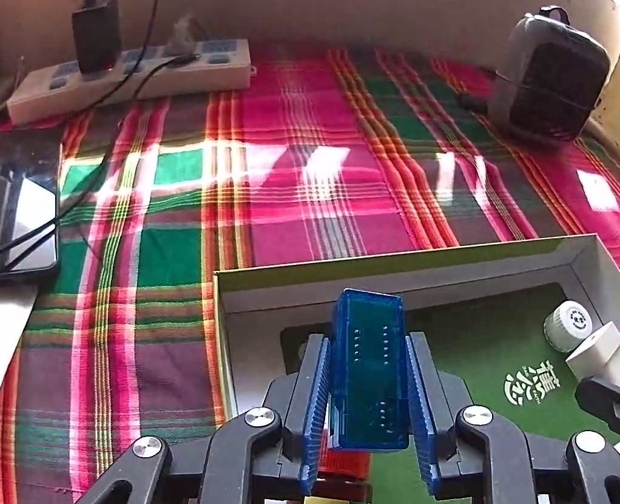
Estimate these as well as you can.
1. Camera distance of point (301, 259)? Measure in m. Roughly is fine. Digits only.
0.21
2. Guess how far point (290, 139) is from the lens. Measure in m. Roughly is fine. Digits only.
0.28
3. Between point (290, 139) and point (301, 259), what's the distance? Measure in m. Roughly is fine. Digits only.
0.11
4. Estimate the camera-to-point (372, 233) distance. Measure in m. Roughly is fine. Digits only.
0.23
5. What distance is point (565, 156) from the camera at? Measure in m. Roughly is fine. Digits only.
0.33
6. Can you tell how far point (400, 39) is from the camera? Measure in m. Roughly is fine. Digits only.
0.42
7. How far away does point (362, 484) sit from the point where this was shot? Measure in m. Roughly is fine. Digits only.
0.11
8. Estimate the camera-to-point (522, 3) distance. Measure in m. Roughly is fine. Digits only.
0.37
